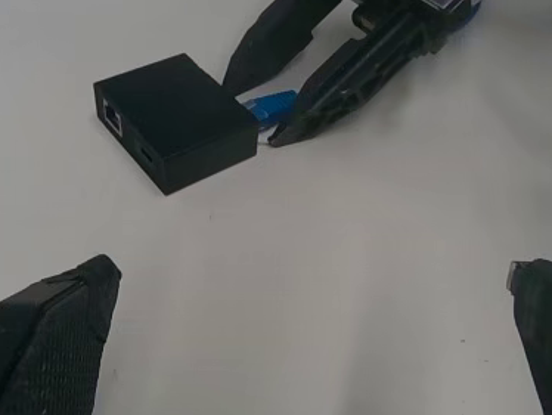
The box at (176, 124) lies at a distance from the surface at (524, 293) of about 16 centimeters.
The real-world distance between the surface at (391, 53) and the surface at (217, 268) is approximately 11 centimeters.
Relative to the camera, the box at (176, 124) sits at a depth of 23 centimeters.
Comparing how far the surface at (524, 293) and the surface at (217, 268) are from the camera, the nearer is the surface at (524, 293).
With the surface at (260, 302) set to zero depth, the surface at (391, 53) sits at 3 centimeters.
